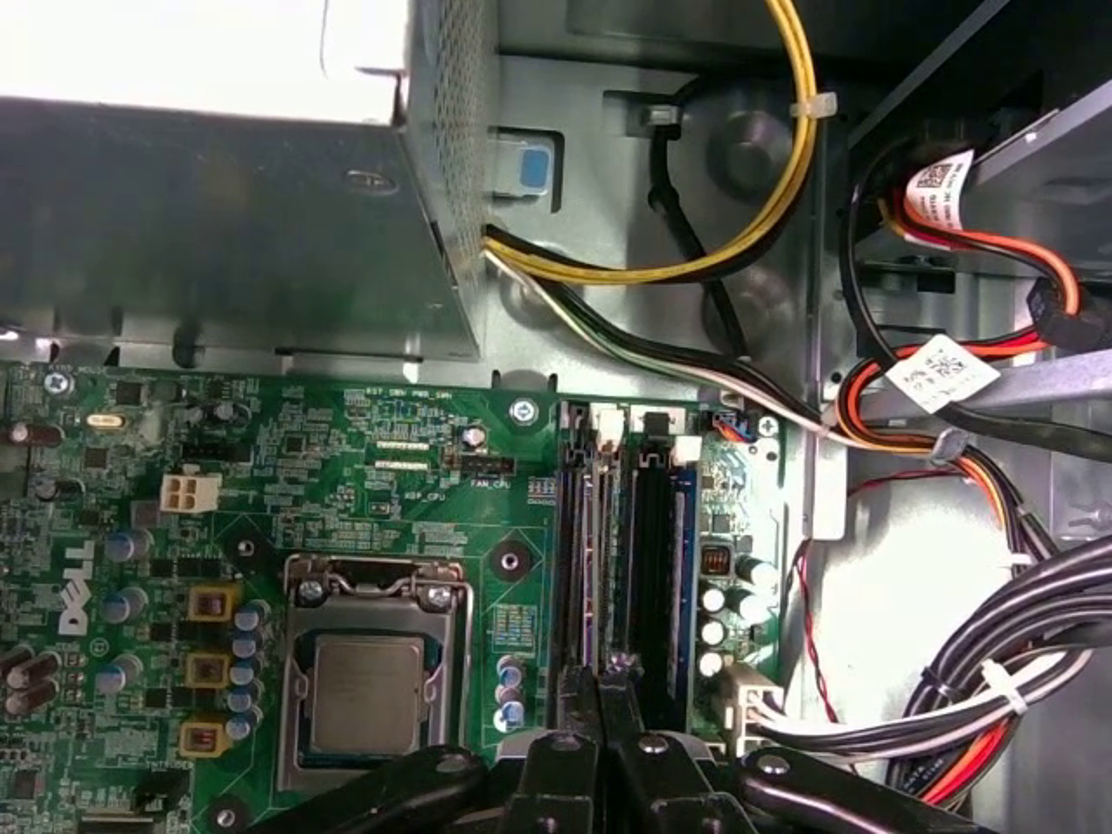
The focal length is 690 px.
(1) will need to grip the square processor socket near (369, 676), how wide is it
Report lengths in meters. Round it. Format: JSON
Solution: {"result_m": 0.03}
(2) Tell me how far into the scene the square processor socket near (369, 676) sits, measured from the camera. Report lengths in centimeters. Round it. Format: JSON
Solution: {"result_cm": 19}
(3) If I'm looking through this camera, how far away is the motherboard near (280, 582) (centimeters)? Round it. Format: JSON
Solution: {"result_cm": 19}
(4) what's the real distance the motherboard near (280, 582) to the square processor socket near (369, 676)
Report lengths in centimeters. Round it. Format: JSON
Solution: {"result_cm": 4}
